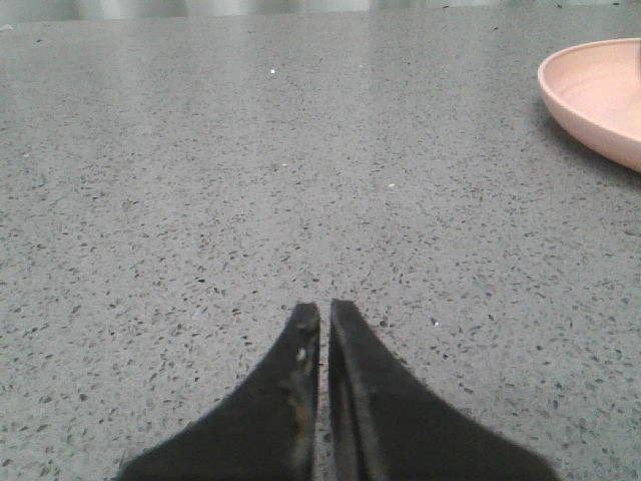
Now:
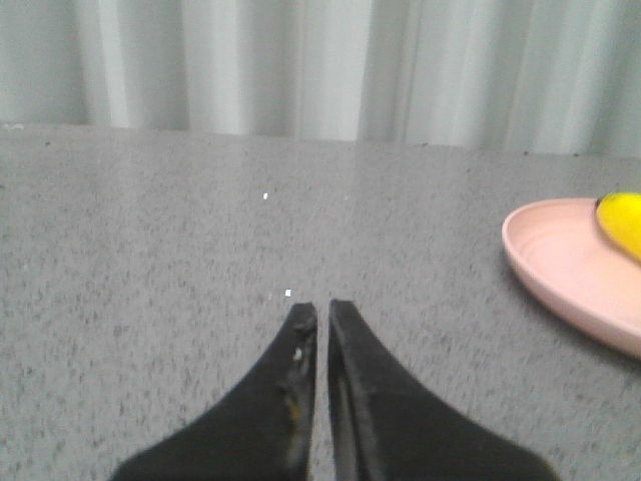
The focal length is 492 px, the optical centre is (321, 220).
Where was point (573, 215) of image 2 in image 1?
[616, 58]
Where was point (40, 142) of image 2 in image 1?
[31, 40]
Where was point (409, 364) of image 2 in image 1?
[437, 216]
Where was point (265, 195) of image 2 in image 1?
[273, 71]
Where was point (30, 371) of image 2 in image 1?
[40, 248]
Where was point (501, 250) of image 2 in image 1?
[536, 100]
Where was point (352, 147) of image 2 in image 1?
[364, 17]
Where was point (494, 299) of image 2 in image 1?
[529, 149]
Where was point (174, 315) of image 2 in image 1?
[185, 188]
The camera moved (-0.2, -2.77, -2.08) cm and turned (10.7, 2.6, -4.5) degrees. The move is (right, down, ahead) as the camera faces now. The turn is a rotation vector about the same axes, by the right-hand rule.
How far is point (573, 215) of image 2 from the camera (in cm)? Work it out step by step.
Match in image 1: (616, 58)
Lens distortion: small
Without the rotation = (616, 58) rotated by (-10.7, -2.6, 4.5) degrees = (584, 179)
Parallax in y = 179 − 215 = -36 px
Pixels from centre = 179 − 220 = -41 px
Depth = (focal length × move down − pixels from centre × move ahead) / parallax = (492 × (-2.77) − (-41) × (-2.08)) / (-36) = (-1362.84 − 85.28) / (-36) = -1448.12 / (-36) = 40.2 cm
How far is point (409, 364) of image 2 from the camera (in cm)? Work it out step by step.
Match in image 1: (437, 216)
Lens distortion: small
Without the rotation = (437, 216) rotated by (-10.7, -2.6, 4.5) degrees = (412, 317)
Parallax in y = 317 − 364 = -47 px
Pixels from centre = 317 − 220 = 97 px
Depth = (focal length × move down − pixels from centre × move ahead) / parallax = (492 × (-2.77) − 97 × (-2.08)) / (-47) = (-1362.84 − (-201.76)) / (-47) = -1161.08 / (-47) = 24.7 cm
